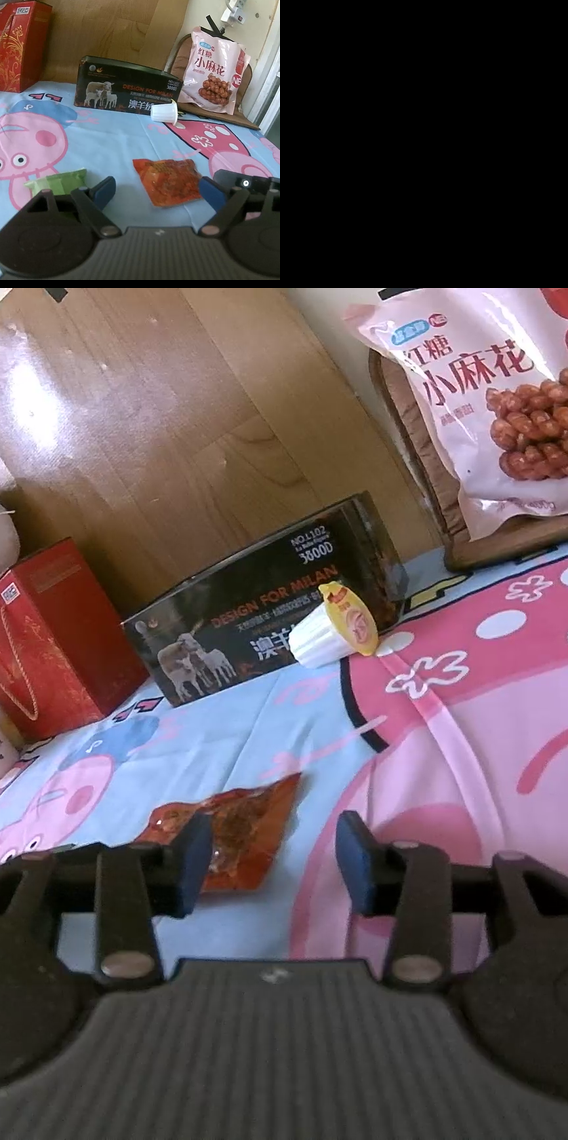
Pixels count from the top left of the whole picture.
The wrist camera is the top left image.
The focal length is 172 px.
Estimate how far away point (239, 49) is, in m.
0.445
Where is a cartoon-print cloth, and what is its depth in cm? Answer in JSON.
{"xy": [110, 143], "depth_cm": 21.9}
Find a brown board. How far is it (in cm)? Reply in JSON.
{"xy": [219, 117], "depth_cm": 45.1}
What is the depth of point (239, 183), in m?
0.162
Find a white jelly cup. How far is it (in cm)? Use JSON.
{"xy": [164, 112], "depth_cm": 30.9}
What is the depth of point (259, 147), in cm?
39.0
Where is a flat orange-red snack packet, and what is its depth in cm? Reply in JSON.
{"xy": [168, 181], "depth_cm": 17.5}
